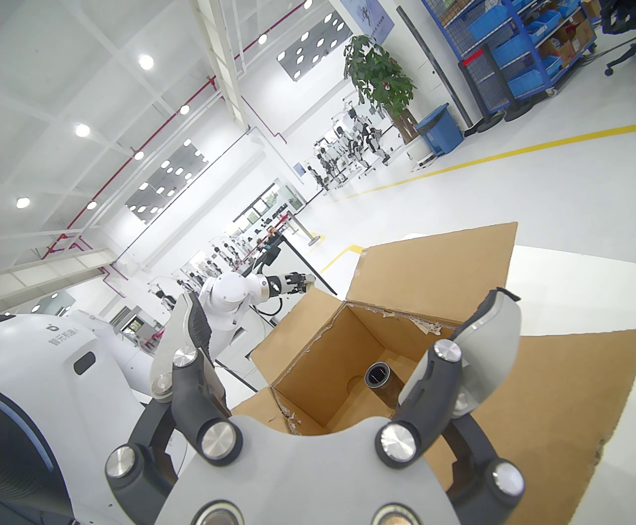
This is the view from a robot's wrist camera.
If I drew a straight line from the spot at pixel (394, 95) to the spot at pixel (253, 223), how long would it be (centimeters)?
401.2 cm
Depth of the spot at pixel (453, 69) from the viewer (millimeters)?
2588 mm
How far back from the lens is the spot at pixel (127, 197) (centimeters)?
567.2 cm
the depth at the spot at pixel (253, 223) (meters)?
5.760 m
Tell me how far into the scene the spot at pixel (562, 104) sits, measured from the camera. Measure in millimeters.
2113 mm
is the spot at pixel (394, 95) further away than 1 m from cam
yes
